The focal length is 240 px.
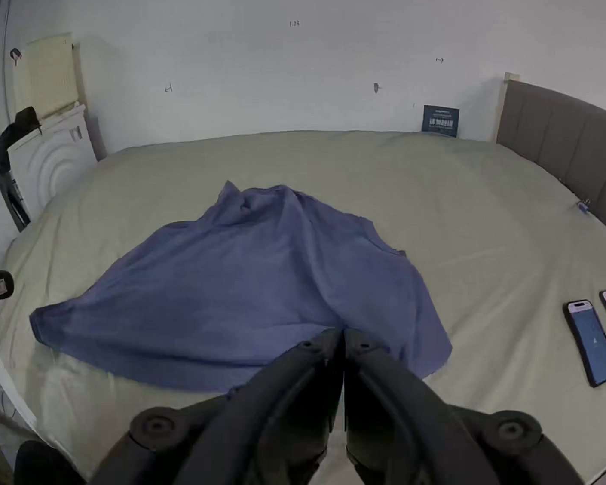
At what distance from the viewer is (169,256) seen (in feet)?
1.181

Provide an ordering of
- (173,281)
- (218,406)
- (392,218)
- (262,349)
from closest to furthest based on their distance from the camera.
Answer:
(218,406)
(262,349)
(173,281)
(392,218)

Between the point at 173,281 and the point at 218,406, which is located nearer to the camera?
the point at 218,406

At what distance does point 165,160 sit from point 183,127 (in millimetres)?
348

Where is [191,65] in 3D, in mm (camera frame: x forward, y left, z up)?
(852, 542, 773)

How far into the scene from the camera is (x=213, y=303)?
291mm

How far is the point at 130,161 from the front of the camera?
0.899 m

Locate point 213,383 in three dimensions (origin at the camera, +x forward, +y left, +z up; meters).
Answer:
(0.232, 0.102, -0.153)

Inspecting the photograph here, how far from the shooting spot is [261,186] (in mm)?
565

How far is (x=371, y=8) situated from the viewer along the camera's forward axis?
2.056 feet

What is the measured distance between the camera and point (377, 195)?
1.613 feet

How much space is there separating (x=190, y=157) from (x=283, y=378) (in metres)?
0.914

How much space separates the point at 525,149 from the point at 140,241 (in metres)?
1.192

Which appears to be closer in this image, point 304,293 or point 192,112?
point 304,293

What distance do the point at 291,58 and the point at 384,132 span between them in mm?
500

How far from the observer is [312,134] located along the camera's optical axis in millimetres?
893

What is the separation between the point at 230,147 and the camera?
33.07 inches

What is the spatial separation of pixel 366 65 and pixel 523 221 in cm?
83.4

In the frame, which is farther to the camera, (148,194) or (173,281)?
(148,194)

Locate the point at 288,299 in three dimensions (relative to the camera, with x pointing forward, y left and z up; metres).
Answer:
(0.289, 0.019, -0.068)

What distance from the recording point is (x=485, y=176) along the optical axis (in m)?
0.518

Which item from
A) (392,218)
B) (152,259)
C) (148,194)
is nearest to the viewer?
(152,259)

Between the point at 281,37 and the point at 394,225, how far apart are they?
0.904 m
